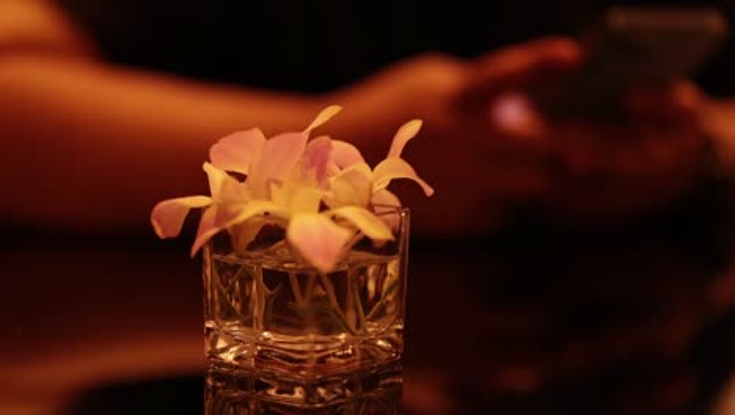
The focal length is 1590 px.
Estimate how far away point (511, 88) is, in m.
1.065
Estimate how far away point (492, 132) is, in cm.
110.1
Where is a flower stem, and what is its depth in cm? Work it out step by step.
Location: (335, 304)
Endpoints: (319, 272), (351, 334)
Size in pixels = √((351 - 319)² + (334 - 272)²) = 70 px
Actual size ≈ 2.3 cm
Distance from the camera = focal length · actual size / size in pixels = 1590 · 2.3 / 70 = 52.2 cm
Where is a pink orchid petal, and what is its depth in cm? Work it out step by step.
Location: (230, 219)
Endpoints: (197, 233), (270, 201)
Size in pixels = √((270 - 197)² + (233 - 201)²) = 80 px
Actual size ≈ 2.7 cm
Distance from the camera = focal length · actual size / size in pixels = 1590 · 2.7 / 80 = 53.7 cm
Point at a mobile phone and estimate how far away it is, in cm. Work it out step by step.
Location: (636, 57)
Endpoints: (541, 106), (721, 13)
Size in pixels = √((721 - 541)² + (106 - 13)²) = 203 px
Actual size ≈ 12.9 cm
Distance from the camera = focal length · actual size / size in pixels = 1590 · 12.9 / 203 = 101.0 cm
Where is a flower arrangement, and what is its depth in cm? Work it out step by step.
Location: (296, 190)
Endpoints: (154, 209), (427, 184)
Size in pixels = √((427 - 154)² + (209 - 184)²) = 274 px
Actual size ≈ 9.3 cm
Distance from the camera = focal length · actual size / size in pixels = 1590 · 9.3 / 274 = 54.0 cm
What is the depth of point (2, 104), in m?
1.159
